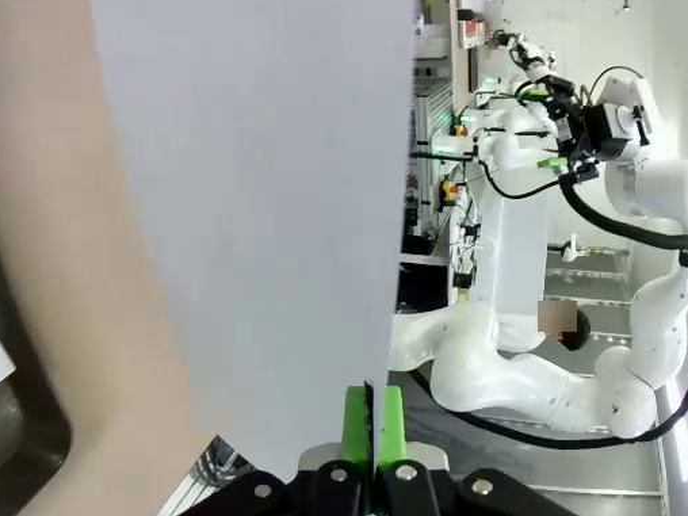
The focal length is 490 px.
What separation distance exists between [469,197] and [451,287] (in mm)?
497

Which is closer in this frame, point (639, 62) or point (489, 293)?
point (489, 293)

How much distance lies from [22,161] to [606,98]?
677 millimetres

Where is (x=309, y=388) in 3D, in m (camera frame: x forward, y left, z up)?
(0.159, 0.012, -0.043)

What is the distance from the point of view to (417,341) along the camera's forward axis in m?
0.889

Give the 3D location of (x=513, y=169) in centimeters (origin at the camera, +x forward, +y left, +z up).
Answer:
(238.2, -86.8, 45.3)

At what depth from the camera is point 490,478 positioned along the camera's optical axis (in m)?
0.098

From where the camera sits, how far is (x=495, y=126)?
8.584 ft

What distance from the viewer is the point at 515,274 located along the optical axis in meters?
2.499

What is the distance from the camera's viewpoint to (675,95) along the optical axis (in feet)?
11.779

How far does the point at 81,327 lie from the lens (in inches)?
12.34

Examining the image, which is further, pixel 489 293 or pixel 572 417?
pixel 489 293

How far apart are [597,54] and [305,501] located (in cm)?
540.9

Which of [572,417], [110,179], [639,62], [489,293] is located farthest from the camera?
[639,62]

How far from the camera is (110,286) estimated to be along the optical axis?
1.115 feet

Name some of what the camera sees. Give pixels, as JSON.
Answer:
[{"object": "sheet", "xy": [262, 190]}]

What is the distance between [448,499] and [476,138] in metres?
2.516

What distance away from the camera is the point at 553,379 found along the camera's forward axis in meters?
0.853
